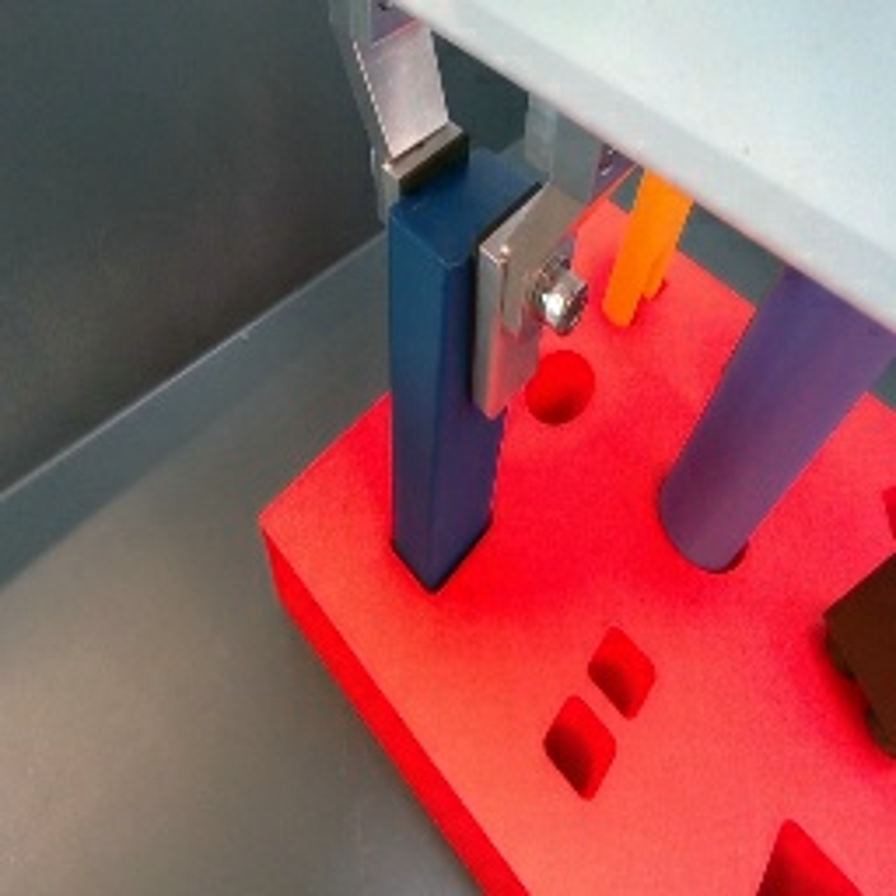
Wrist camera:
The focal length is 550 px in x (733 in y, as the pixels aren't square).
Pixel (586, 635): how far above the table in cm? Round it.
5 cm
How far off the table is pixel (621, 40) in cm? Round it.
19 cm
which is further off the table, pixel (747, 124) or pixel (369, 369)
Pixel (747, 124)
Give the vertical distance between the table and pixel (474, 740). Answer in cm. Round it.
5 cm
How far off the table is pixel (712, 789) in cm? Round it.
5 cm
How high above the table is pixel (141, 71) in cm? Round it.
10 cm
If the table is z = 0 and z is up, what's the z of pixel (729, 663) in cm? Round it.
5 cm
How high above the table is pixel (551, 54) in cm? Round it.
18 cm
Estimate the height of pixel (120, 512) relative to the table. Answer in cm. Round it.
0 cm
